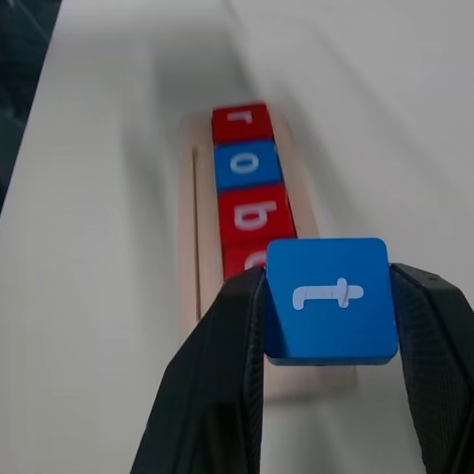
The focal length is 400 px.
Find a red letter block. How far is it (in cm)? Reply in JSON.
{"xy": [254, 213], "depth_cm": 17.8}
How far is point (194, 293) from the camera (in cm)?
16.3
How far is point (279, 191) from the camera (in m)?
0.185
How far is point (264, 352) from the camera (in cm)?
9.1
